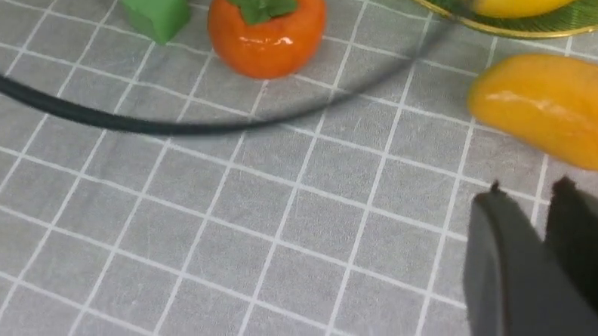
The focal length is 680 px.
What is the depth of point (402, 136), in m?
0.462
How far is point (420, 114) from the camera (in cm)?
46.9
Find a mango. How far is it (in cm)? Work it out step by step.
Location: (578, 111)
Edge pixels: (558, 159), (597, 65)
Size in the image = sqrt((597 - 558)^2 + (159 - 65)^2) = 102 px
Actual size ≈ 6.1 cm
Distance from the camera = focal length * actual size / size in the image = 680 * 6.1 / 102 = 40.7 cm
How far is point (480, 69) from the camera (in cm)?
48.3
